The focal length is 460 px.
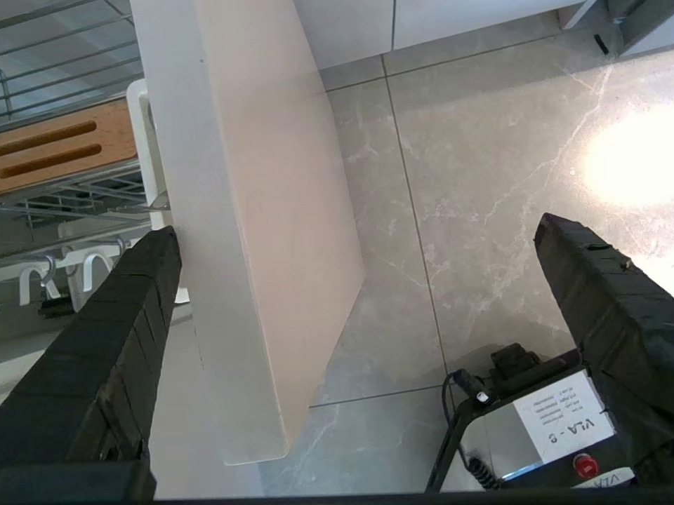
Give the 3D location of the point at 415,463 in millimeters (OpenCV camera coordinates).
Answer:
(149, 411, 886)

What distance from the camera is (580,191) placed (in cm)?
82.4

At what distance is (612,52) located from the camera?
2.576 ft

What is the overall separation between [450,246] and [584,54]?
1.320 ft

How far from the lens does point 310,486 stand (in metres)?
0.904

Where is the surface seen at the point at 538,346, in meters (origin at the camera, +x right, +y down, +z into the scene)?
(0.368, 0.174, 0.847)

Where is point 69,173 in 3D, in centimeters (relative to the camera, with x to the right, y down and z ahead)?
(-21.3, -6.3, 35.6)

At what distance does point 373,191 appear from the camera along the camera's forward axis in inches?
33.65

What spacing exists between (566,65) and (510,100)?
0.109 m

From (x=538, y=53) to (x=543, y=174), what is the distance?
0.211 m

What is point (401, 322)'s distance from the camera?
86.1cm

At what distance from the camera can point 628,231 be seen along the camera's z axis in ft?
2.698

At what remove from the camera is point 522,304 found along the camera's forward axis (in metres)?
0.846

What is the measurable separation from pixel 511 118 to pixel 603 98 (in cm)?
15.7

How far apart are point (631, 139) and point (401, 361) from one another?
564mm

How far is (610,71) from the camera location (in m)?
0.806

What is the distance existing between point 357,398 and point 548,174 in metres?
0.542

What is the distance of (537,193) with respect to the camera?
83.0 cm
